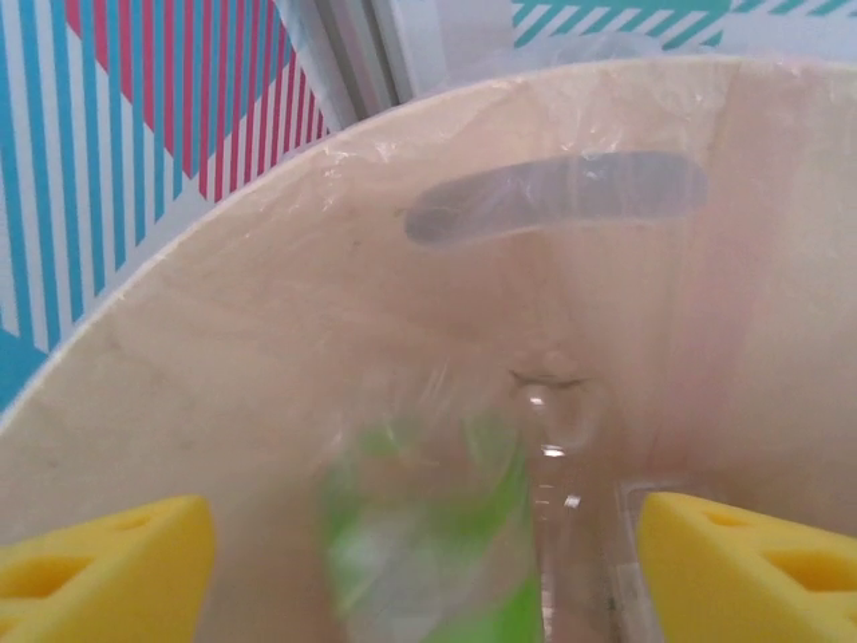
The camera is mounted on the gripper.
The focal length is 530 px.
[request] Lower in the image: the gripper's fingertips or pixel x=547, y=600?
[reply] pixel x=547, y=600
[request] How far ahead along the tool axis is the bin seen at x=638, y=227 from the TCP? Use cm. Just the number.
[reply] 8.8
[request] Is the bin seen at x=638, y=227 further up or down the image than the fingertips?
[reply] up
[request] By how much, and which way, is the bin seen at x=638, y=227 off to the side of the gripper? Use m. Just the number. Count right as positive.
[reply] +0.066
